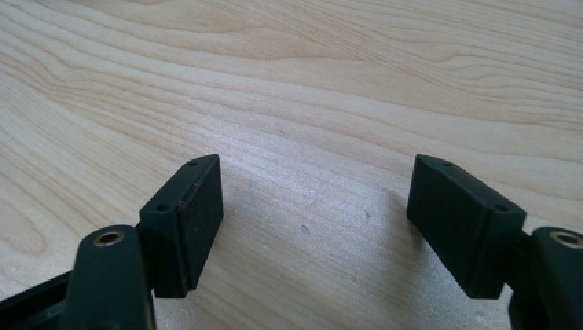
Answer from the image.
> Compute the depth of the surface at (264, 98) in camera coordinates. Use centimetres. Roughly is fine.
The depth is 13 centimeters.
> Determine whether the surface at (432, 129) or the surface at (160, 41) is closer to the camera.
The surface at (432, 129), it seems.
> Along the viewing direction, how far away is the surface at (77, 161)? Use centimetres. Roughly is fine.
About 12 centimeters from the camera.
